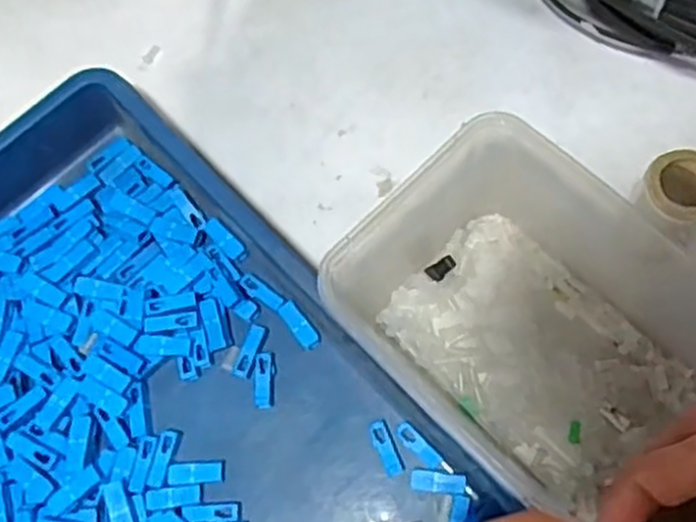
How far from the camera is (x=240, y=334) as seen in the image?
394mm

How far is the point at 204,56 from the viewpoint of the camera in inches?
17.87

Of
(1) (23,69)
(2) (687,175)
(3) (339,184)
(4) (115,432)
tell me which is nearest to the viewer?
(2) (687,175)

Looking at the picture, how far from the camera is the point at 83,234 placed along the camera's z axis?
16.33 inches

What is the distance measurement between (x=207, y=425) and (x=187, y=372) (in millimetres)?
27

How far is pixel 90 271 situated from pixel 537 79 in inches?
10.17

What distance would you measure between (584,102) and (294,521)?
26.2cm

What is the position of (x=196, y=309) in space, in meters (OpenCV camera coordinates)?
(-0.073, 0.023, 0.393)

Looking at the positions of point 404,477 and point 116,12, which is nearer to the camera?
point 404,477

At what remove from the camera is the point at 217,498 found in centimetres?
37.3

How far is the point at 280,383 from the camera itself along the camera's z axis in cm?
38.7

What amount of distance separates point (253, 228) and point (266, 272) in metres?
0.026

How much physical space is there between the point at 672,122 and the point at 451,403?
19.3cm

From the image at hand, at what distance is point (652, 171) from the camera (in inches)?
13.12

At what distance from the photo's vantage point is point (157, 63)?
45.3 cm

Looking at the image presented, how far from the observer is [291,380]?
38.7 centimetres

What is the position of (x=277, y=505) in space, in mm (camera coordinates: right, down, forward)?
(-31, 112, 373)

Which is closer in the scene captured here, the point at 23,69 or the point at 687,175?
the point at 687,175

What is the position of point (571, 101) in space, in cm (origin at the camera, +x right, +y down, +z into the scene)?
(12.4, -8.9, 42.1)

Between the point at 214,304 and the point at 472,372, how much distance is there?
13.1 cm

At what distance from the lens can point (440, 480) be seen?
0.362 m

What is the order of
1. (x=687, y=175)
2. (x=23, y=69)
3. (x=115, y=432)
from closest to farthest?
(x=687, y=175)
(x=115, y=432)
(x=23, y=69)

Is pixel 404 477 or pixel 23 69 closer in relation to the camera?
pixel 404 477
